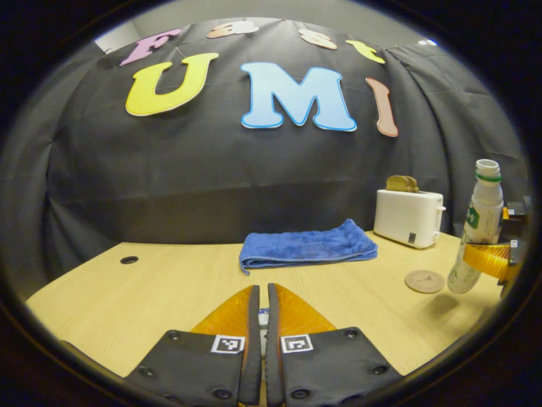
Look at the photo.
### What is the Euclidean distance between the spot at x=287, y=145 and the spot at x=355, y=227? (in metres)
My estimate is 0.338 metres.

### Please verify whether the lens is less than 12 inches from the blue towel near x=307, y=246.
No

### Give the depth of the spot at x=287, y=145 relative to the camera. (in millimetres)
I'd estimate 507 millimetres.

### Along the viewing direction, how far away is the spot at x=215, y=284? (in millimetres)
It's 321 millimetres away.

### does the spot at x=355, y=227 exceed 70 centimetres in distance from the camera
No

